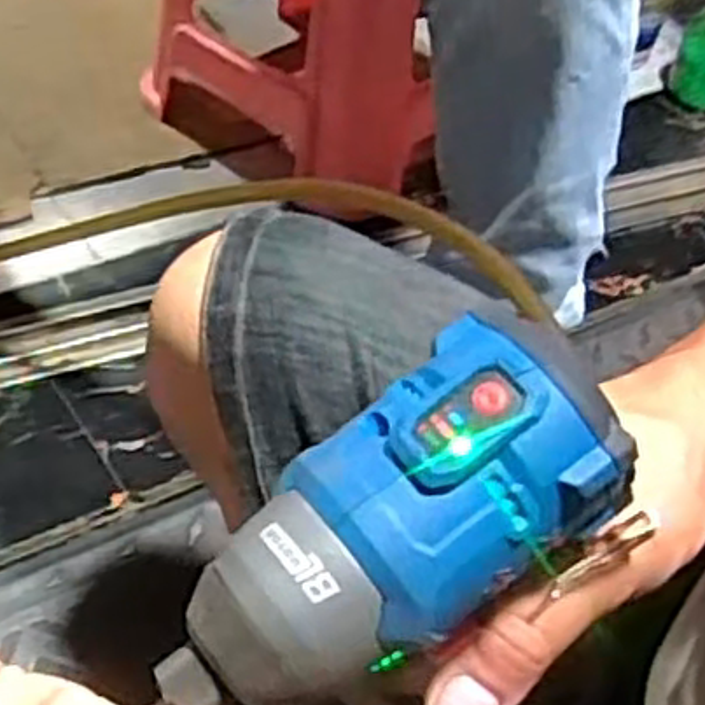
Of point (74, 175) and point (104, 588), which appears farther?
point (74, 175)

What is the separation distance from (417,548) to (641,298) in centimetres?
90.5

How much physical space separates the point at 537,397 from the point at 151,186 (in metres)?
0.926

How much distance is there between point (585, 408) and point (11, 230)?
0.898 metres

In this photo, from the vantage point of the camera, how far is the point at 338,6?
1072 mm

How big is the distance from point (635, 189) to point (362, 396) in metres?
0.808

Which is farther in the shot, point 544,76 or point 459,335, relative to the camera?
point 544,76

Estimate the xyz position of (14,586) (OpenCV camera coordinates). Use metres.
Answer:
(-0.244, 0.169, 0.803)

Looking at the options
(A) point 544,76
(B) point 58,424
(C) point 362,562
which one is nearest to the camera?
(C) point 362,562

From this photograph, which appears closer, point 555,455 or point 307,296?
point 555,455

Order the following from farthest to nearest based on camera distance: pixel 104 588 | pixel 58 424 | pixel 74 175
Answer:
pixel 74 175
pixel 58 424
pixel 104 588

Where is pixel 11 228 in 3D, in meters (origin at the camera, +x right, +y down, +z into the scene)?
(-0.317, -0.114, 1.073)

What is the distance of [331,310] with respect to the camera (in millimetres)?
506

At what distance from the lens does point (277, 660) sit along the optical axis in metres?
0.257

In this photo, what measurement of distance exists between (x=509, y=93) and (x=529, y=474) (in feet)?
1.602

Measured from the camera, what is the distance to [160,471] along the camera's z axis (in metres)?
0.881

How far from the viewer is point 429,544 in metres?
0.257

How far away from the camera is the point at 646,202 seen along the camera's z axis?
1.219 meters

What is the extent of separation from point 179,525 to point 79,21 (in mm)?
759

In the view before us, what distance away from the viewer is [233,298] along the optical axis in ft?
1.644

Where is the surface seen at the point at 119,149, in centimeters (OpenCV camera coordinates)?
(-23.6, -20.2, 118.0)

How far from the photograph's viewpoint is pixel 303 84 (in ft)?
3.661

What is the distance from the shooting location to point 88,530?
84.3 centimetres
